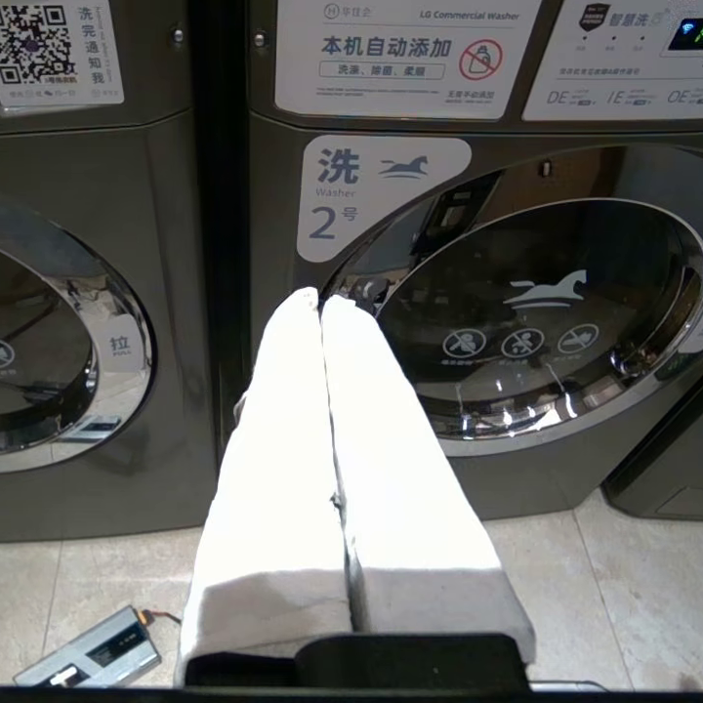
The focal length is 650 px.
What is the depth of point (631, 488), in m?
1.20
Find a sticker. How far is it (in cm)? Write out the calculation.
Pixel: (380, 57)
Edges: (276, 59), (520, 59)
Size in pixels = 520 - 276 = 244 px
Physical size ≈ 19.0 cm
Depth = focal length * physical size / size in pixels = 650 * 19.0 / 244 = 50.6 cm
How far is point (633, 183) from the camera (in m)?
0.61
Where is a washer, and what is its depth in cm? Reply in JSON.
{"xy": [561, 174], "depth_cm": 59.9}
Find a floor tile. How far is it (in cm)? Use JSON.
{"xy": [701, 621], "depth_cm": 114.0}
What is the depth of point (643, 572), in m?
1.20
